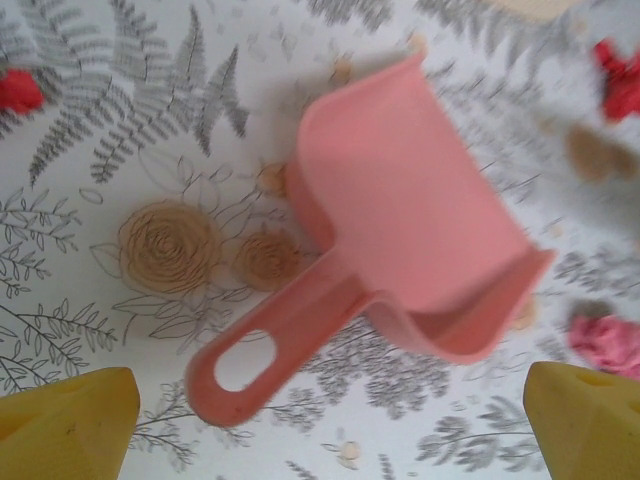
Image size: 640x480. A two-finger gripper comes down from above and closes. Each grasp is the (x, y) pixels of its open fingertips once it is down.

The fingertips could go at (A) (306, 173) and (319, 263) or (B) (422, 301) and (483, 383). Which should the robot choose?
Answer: B

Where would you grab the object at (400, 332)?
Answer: [[277, 240], [366, 350]]

